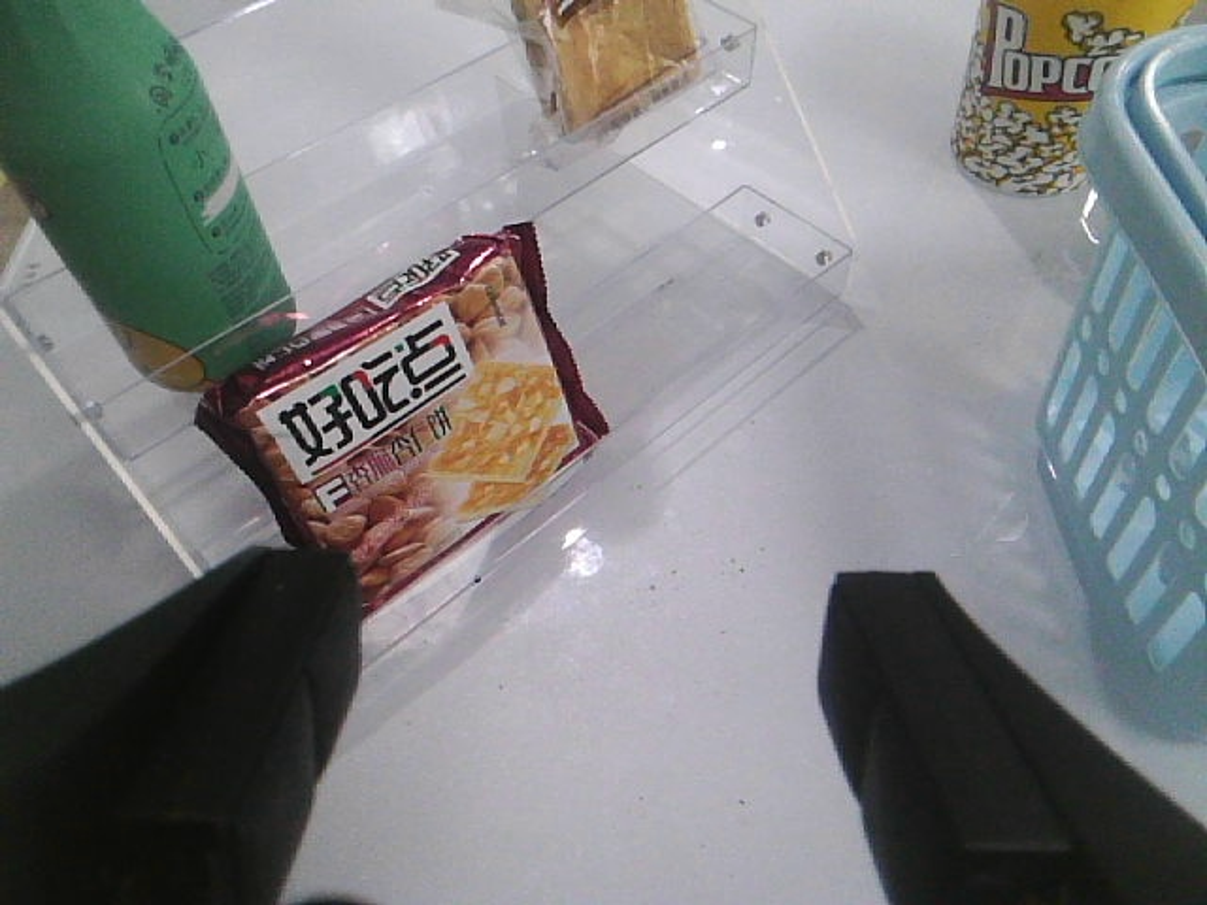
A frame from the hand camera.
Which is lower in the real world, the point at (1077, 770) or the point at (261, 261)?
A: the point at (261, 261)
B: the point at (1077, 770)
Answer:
A
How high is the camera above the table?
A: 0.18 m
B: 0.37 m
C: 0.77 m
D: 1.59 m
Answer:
B
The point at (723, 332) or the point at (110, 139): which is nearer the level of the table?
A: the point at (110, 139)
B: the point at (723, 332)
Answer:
B
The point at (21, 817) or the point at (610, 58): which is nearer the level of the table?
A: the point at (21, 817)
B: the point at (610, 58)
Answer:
B
